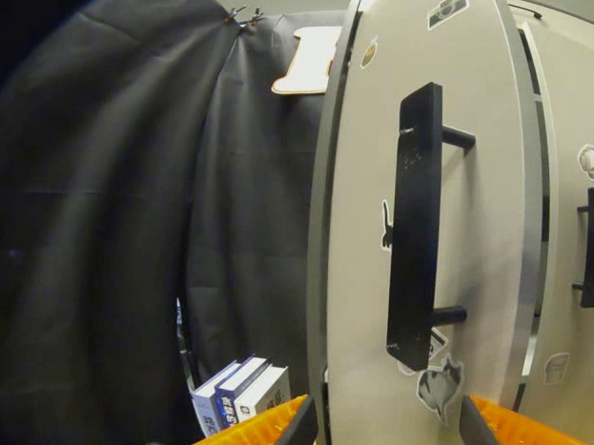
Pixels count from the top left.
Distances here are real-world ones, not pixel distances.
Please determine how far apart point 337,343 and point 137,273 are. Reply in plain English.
Close to 478mm.
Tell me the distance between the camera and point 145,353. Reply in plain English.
It's 557mm away.
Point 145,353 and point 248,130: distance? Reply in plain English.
Straight line: 651mm.
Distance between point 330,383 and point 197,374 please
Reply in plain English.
roughly 553mm
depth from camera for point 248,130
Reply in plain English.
Estimated at 786mm.
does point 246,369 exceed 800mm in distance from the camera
no
